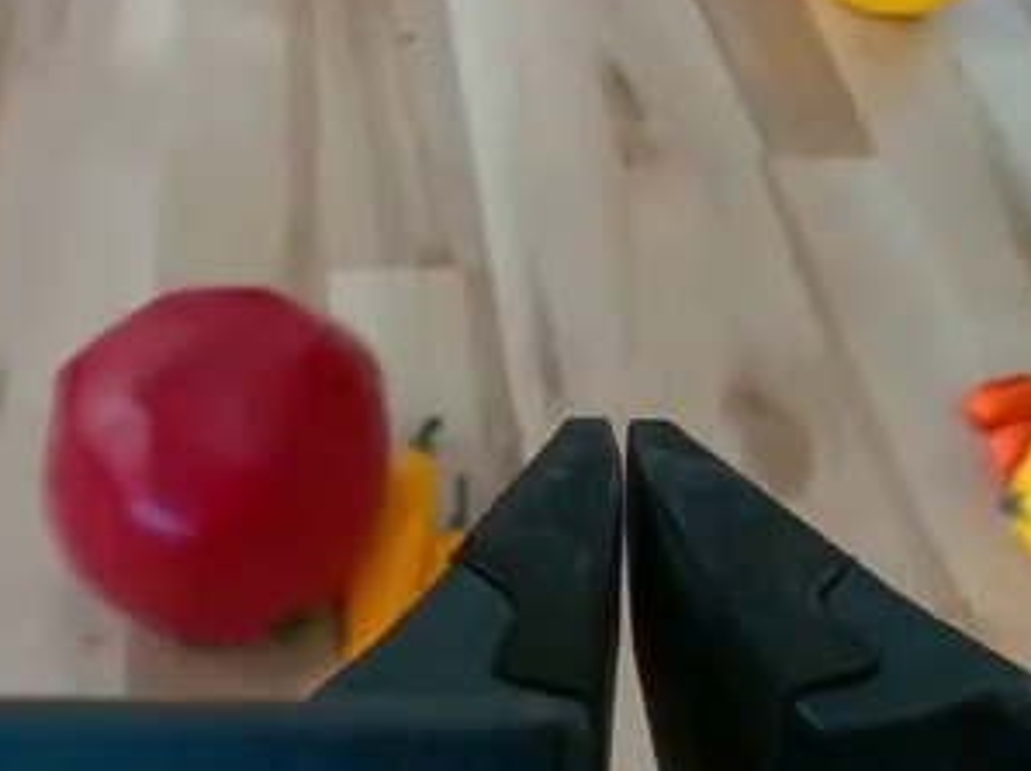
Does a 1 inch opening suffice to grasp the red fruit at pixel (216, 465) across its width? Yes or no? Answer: No
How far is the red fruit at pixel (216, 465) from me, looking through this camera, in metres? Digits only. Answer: 0.196
